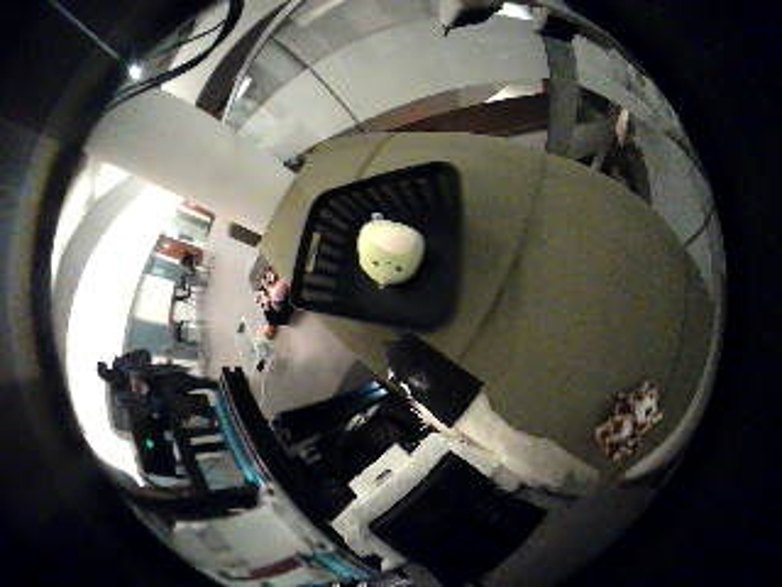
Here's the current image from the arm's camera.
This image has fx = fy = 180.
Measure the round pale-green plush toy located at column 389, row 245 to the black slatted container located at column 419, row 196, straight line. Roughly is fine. My estimate is 16 centimetres.
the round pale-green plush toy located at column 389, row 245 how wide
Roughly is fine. The round pale-green plush toy located at column 389, row 245: about 13 centimetres.
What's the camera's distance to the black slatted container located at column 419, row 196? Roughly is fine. Somewhere near 39 centimetres.
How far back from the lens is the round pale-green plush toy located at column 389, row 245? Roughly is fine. Close to 33 centimetres.
